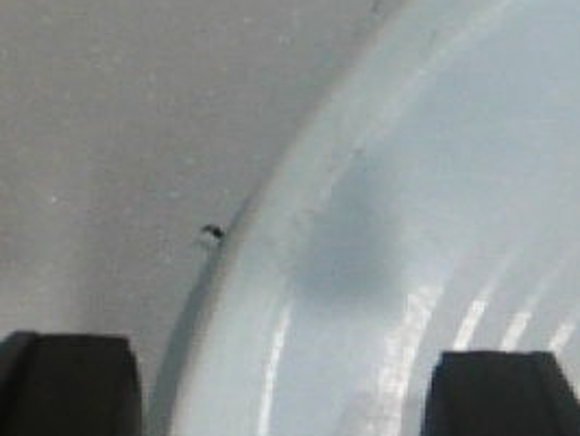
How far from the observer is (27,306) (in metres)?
0.146

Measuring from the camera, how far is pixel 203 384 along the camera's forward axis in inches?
6.05

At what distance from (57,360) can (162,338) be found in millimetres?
42

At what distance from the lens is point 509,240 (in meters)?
0.156

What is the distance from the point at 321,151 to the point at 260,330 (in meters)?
0.027

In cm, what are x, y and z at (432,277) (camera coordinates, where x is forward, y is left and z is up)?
(15.5, -2.1, -0.9)

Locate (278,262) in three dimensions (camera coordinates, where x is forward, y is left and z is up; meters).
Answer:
(0.151, 0.002, -0.006)

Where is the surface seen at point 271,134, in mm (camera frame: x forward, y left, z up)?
(146, 3, 12)

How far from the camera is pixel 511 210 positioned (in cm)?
15.5

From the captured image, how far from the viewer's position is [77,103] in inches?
5.55

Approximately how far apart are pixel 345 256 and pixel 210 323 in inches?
0.84

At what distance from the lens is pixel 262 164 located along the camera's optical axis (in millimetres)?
147

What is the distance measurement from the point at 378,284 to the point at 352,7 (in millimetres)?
40

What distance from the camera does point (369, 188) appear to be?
0.494ft

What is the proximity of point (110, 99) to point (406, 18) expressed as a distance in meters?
0.042

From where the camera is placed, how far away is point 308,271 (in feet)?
0.499

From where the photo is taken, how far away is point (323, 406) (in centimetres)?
15.8

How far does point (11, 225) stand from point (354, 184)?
1.85 inches
